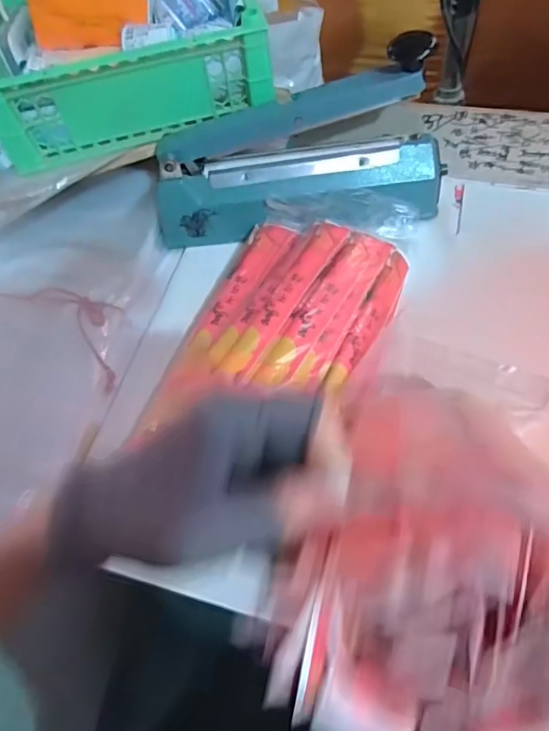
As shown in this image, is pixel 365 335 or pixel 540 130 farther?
pixel 540 130

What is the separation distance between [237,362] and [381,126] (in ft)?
1.06

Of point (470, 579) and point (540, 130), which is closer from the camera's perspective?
point (470, 579)

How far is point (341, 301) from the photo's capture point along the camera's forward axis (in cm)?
48.6

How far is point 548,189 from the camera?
23.33 inches

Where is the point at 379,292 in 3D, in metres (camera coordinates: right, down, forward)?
(0.100, -0.071, 0.501)

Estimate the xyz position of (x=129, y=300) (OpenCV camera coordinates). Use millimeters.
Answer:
(-153, -71, 555)

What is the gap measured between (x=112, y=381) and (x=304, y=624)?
38.4cm

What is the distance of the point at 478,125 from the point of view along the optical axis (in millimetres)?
549

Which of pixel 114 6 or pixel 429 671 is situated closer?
pixel 429 671

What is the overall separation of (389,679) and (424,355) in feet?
1.15

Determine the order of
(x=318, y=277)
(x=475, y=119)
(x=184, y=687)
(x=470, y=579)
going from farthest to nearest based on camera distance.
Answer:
(x=475, y=119) → (x=318, y=277) → (x=184, y=687) → (x=470, y=579)

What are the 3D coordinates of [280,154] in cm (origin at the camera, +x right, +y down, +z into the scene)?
(0.7, -22.8, 54.5)

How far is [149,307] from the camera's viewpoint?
558mm

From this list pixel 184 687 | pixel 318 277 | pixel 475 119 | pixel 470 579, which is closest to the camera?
pixel 470 579

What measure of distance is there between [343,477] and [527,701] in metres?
0.09

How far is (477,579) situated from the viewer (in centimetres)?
18.2

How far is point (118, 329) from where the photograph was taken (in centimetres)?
54.2

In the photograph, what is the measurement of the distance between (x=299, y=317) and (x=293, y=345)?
3.0cm

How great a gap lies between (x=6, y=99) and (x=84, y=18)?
0.12 metres

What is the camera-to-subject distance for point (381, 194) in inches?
21.37

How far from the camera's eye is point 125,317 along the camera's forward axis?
1.796ft

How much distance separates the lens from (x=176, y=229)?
0.58m
